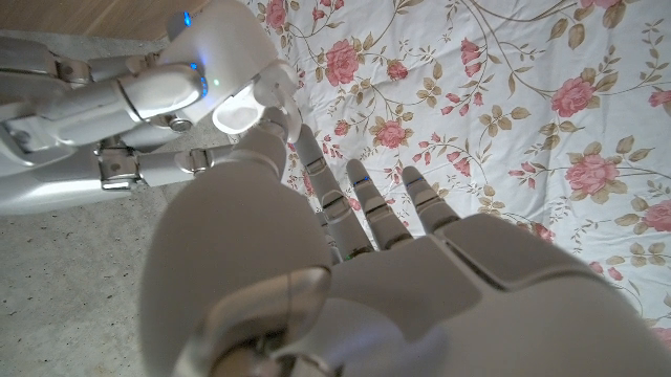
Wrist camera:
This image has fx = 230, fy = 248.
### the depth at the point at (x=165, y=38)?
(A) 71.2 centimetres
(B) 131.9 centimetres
A

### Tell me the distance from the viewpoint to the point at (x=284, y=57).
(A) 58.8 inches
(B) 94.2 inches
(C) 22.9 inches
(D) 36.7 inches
C

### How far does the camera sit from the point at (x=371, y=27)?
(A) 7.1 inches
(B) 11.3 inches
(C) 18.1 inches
C

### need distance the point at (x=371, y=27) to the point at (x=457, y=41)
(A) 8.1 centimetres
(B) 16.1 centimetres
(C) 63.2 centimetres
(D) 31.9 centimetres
B

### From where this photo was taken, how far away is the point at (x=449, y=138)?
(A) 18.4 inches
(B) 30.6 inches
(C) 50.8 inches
A

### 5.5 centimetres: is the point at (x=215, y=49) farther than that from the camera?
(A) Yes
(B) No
A

